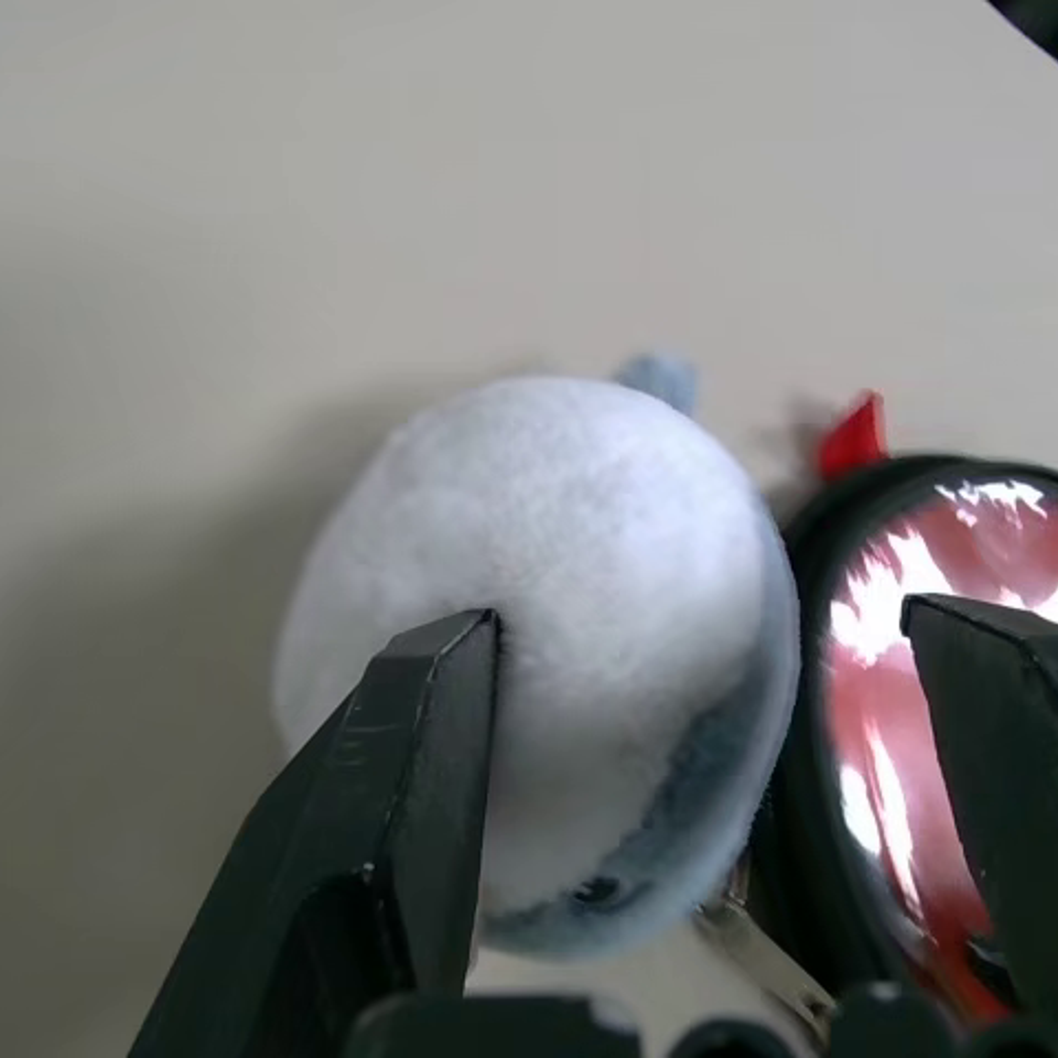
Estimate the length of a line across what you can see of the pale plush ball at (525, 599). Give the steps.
Physical size ≈ 6.8 cm
Endpoints: (377, 455), (752, 821)
Size in the image = √((752 − 377)² + (821 − 455)²) = 524 px
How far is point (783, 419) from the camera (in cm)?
23.6
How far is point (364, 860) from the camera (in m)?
0.06
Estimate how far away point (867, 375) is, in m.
0.26
